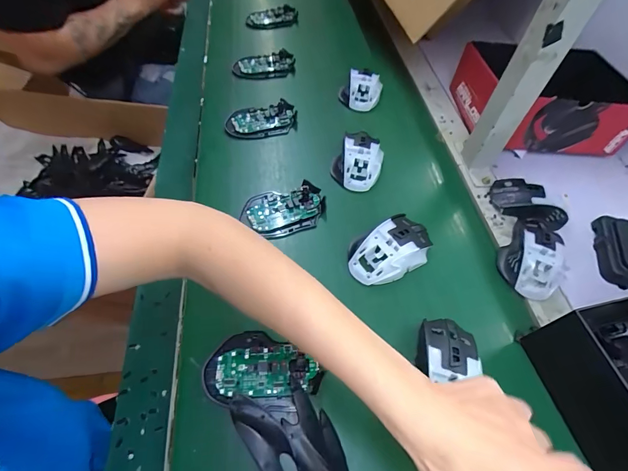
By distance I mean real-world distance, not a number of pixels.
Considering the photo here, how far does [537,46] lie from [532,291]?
277 millimetres

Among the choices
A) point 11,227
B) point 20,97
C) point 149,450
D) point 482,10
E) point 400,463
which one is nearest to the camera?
point 11,227

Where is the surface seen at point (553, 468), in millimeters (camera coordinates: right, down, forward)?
(151, 147, 213)

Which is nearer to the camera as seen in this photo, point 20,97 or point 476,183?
point 476,183

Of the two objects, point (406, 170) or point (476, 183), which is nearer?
point (476, 183)

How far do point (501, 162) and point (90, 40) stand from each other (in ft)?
3.00

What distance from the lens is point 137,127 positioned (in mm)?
882

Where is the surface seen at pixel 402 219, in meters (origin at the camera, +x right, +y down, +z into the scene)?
(0.116, -0.021, 0.442)

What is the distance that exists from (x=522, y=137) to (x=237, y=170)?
44.4 centimetres

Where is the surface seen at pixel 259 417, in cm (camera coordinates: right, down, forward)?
(-5.0, 16.7, 31.0)

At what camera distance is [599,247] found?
0.45m

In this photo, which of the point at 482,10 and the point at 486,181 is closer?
the point at 486,181

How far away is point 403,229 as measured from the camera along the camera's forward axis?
0.41m

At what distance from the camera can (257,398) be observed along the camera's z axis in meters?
0.33

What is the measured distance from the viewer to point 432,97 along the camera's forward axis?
2.071ft

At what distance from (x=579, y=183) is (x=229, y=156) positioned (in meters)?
0.59

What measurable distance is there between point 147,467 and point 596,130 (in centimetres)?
71.5

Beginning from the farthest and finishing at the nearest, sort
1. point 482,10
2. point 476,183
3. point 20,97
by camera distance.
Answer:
point 20,97 > point 482,10 > point 476,183

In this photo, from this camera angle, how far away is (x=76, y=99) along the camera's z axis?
2.765ft

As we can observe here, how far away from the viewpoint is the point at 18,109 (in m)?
0.88

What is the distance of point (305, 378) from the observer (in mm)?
332

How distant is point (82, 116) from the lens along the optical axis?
0.87 metres

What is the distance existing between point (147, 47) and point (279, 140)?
576 mm
